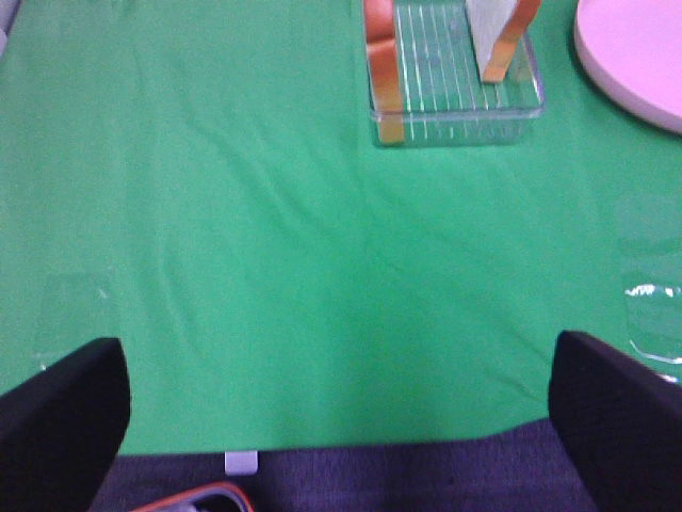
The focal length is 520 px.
Of pixel <222, 219> and pixel <323, 85>, the more distant from the viewpoint is pixel <323, 85>.
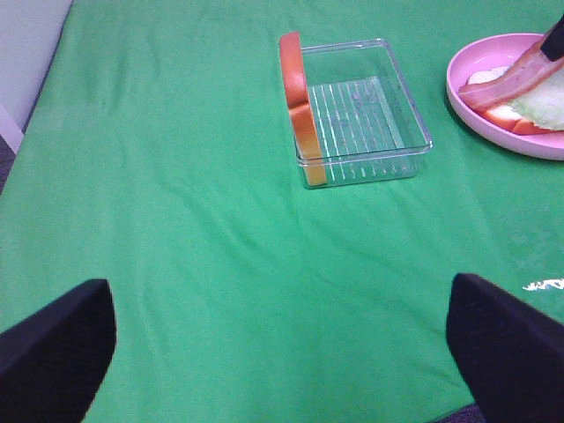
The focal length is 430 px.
Of pixel <204, 407> and pixel <488, 279>, the more distant from the viewpoint is pixel <488, 279>.
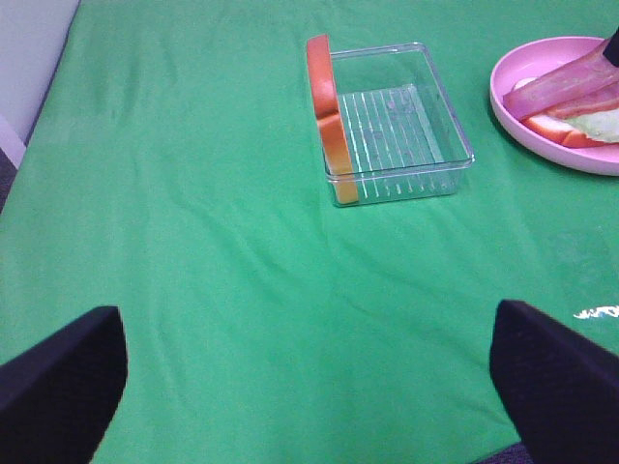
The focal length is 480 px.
Of pixel <182, 83> and pixel <614, 159>, the more distant from the viewpoint is pixel <182, 83>.
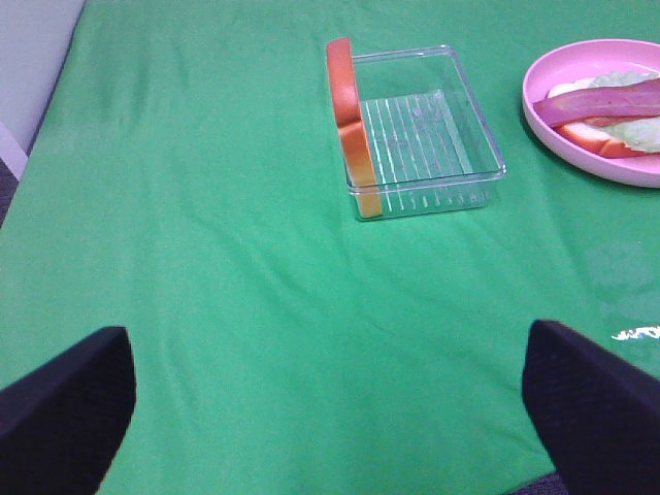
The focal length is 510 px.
Of pixel <417, 340> and pixel <308, 474>, the more distant from the viewpoint is pixel <417, 340>.
